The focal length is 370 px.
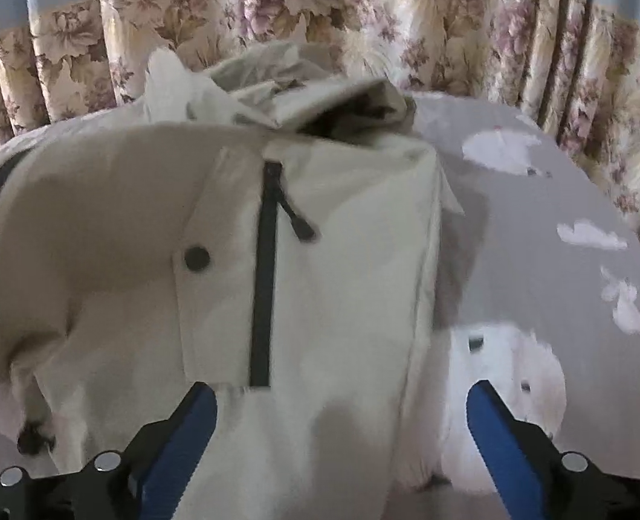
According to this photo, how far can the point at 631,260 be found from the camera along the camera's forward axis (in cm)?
24.4

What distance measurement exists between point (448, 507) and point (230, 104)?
10.42 inches

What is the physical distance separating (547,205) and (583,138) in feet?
1.574

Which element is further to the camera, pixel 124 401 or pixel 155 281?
pixel 155 281

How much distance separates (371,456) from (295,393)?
0.047 m

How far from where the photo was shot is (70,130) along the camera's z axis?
0.531 metres

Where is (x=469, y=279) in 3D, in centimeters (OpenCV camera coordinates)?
(9.6, 1.1, 22.7)

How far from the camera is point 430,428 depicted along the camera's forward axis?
0.504 ft

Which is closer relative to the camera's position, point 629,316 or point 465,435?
point 465,435

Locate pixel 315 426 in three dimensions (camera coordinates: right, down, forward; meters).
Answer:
(-0.003, 0.075, 0.158)

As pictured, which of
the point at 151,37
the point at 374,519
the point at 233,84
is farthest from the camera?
the point at 151,37

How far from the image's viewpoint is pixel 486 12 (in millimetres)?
542

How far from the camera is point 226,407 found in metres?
0.166

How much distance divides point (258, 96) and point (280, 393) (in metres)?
0.364

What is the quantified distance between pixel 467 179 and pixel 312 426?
26.8 centimetres

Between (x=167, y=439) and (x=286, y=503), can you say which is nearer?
(x=167, y=439)

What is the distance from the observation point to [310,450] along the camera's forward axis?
0.490 feet

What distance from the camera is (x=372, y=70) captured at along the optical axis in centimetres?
63.3

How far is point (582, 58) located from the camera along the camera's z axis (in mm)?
497

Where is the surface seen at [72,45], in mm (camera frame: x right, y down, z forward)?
(-521, -460, 555)

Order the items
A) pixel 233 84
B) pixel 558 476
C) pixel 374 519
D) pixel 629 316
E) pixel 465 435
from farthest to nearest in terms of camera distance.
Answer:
pixel 233 84, pixel 629 316, pixel 465 435, pixel 374 519, pixel 558 476

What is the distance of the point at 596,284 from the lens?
0.222 meters

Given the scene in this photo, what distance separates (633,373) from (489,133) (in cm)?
35.0
